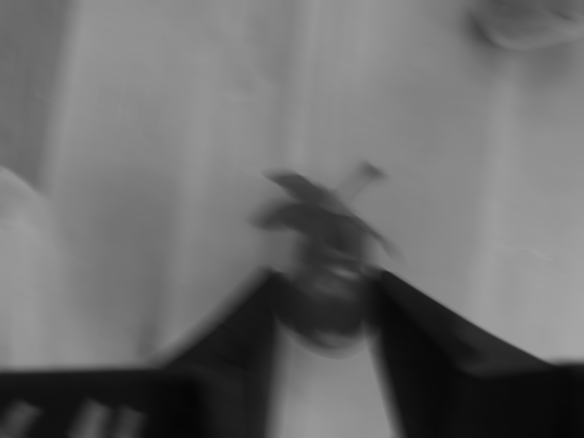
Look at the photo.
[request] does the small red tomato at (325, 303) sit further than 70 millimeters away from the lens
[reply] Yes
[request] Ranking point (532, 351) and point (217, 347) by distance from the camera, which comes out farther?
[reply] Point (532, 351)
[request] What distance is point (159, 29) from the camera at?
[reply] 124 millimeters
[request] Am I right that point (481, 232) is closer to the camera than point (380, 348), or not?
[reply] No
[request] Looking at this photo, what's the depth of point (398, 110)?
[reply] 122 millimeters
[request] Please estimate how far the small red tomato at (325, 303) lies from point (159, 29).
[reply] 98 millimeters
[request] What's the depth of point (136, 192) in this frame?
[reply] 121 millimeters
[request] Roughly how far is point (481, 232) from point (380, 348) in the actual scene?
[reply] 53 millimeters
